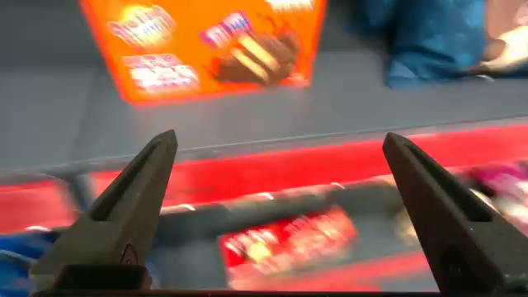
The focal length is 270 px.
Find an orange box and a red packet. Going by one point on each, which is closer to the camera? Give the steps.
Orange box: at (190, 49), depth ≈ 27.2 cm
Red packet: at (275, 247), depth ≈ 53.1 cm
Comparison: 27.2 < 53.1
Answer: orange box
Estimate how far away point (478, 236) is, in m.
0.072
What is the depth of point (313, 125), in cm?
26.6
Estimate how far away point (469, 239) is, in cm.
7.2
